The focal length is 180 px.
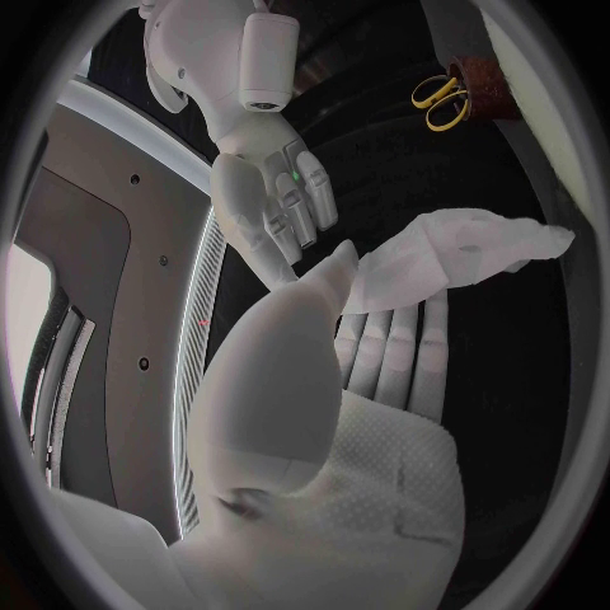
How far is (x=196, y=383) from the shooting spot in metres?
1.08

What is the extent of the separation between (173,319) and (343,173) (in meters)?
1.30

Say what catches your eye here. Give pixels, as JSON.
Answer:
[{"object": "brown cup", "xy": [488, 78]}, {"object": "yellow-handled scissors", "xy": [439, 101]}, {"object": "mask", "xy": [464, 253]}]

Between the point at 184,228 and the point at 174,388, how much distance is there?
0.95 metres

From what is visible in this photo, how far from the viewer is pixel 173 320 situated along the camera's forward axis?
1020 mm

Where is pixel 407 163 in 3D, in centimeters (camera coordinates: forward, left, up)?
(54.6, -41.2, 47.1)

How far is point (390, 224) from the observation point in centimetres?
55.5

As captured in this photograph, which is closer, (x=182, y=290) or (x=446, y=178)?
(x=446, y=178)

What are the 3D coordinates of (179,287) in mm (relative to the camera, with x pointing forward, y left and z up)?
(1052, 920, 108)

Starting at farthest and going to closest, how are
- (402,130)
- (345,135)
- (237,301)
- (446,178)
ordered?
(237,301), (345,135), (402,130), (446,178)

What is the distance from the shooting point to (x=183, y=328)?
106.2cm

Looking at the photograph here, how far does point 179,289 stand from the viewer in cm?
105.2

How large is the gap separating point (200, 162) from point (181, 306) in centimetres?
93.1

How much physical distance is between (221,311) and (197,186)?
82.6 centimetres

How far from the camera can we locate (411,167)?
21.04 inches

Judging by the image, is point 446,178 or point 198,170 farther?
point 198,170

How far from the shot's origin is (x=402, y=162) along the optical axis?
560mm

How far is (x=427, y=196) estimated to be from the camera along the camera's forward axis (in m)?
0.49
